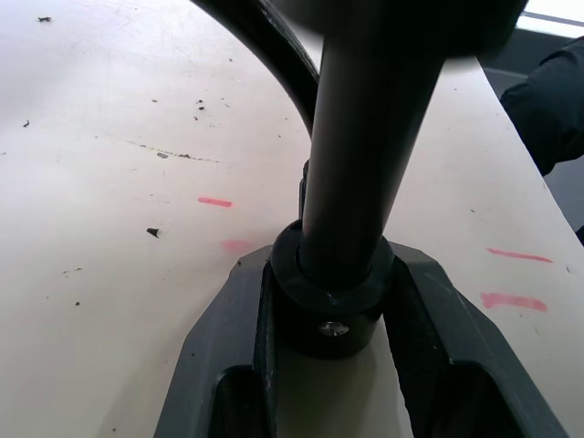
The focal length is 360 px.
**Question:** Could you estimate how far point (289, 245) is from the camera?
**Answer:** 8.2 cm

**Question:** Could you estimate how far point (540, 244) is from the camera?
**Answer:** 13.2 cm

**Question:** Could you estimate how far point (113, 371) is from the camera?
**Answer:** 8.4 cm

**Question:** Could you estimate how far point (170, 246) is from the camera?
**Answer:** 10.9 cm

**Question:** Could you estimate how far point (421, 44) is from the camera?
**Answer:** 4.5 cm

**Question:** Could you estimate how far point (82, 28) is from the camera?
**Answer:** 18.3 cm

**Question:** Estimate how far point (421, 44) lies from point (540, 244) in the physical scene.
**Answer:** 11.8 cm

